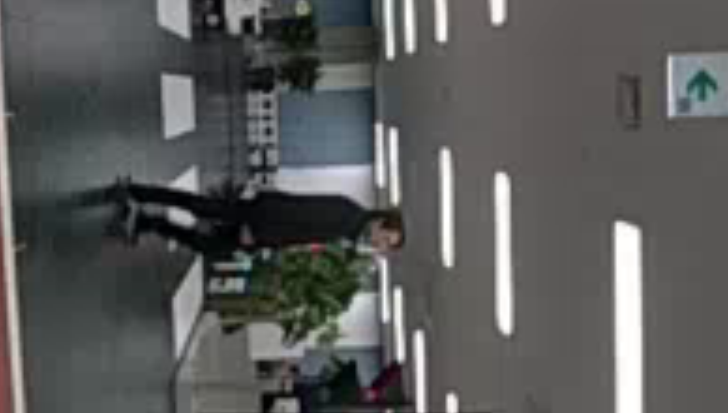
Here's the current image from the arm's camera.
Tell me the distance from the viewpoint to the spot at pixel (39, 189). Answer: ~11.0 ft
Checking: how far is the spot at pixel (103, 309) from my camera right now? Answer: ~14.3 ft
So how far away from us is the spot at pixel (215, 309) in this picture? Answer: ~28.6 ft
How far away does the spot at pixel (572, 43) sit from the point where this was shot? Answer: ~16.0 ft
Is the spot at pixel (410, 91) located more distant from the camera compared to the spot at pixel (144, 129)? Answer: Yes
Estimate the distance from the camera to the spot at pixel (673, 249). Answer: ~12.5 ft
